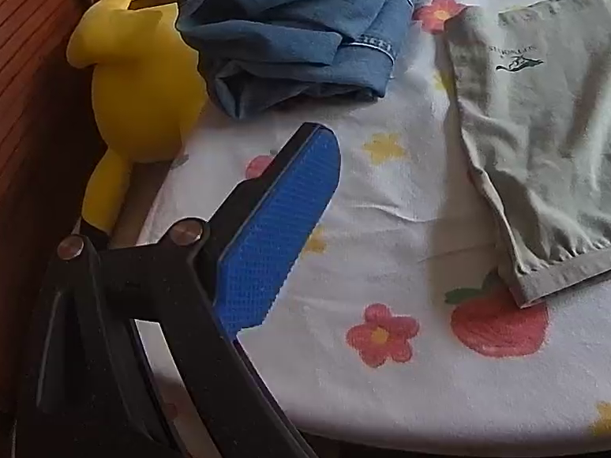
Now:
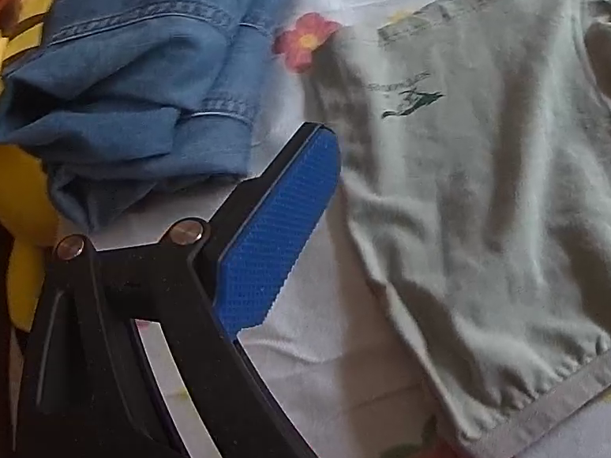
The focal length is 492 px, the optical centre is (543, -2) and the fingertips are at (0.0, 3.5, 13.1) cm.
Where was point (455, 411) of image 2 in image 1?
[516, 252]
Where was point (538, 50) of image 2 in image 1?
out of view
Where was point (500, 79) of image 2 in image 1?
[587, 57]
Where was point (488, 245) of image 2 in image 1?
[562, 155]
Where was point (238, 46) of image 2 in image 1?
[390, 6]
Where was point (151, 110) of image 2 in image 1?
[323, 31]
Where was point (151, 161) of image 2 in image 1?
[315, 67]
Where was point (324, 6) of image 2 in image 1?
out of view
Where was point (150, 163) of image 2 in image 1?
[313, 68]
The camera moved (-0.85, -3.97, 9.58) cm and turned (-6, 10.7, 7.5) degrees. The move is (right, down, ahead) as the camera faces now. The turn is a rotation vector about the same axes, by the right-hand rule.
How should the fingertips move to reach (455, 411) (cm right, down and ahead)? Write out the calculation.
In image 1: (516, 252)
Lens distortion: too large to triangulate
Depth ~ 12.7 cm
Right of the camera ~ -3.2 cm
Down from the camera ~ 14.8 cm
Offset = (right, down, depth) - fingertips = (-3.2, 14.8, 12.7) - (0.0, 3.5, 13.1) = (-3.2, 11.3, -0.4) cm
Would the fingertips close on that exact spot? no
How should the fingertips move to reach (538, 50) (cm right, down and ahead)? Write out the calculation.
In image 1: out of view, so can't triangulate
Depth ~ 29.1 cm
Right of the camera = (x - centre x) * depth / focal length = (538 - 543) * 29.1 / 492 = -0.3 cm
Down from the camera = (y - centre y) * depth / focal length = (50 - (-2)) * 29.1 / 492 = 3.1 cm
Offset = (right, down, depth) - fingertips = (-0.3, 3.1, 29.1) - (0.0, 3.5, 13.1) = (-0.3, -0.4, 16.0) cm
Would the fingertips close on that exact spot? no
